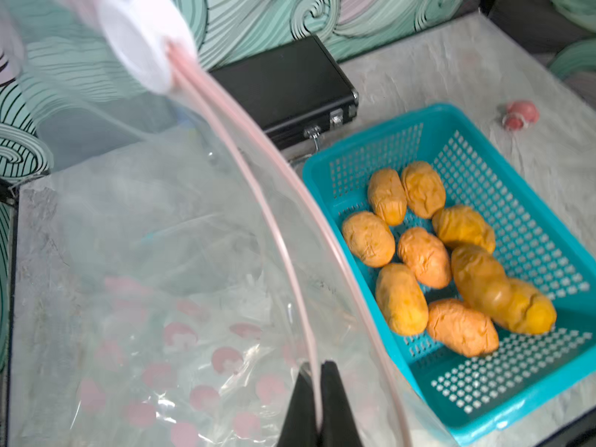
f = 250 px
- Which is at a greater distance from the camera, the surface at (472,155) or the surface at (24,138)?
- The surface at (24,138)
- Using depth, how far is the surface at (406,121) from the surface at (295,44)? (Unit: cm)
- 31.8 cm
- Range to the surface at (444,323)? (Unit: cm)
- 31.2 cm
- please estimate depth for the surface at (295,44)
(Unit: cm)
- 54.5 cm
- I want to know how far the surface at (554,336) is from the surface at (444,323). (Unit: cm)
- 12.1 cm
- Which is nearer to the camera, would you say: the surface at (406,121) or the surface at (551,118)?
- The surface at (406,121)
